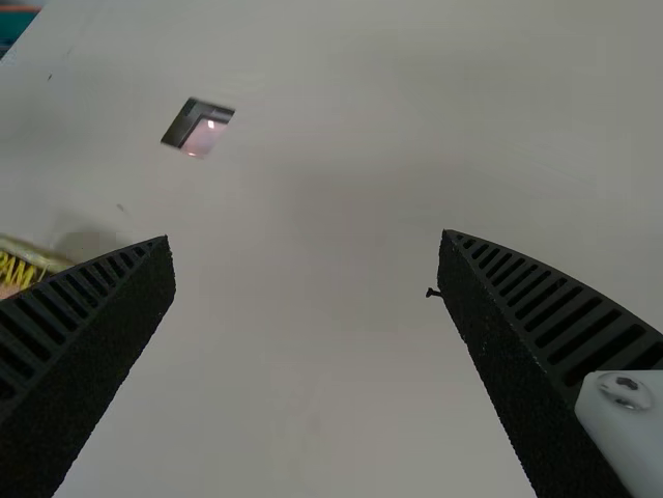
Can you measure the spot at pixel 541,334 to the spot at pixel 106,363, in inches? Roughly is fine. 3
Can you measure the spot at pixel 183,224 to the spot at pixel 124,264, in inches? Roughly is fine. 9
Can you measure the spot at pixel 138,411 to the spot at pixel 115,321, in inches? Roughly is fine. 9
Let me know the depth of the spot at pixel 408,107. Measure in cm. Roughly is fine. 29
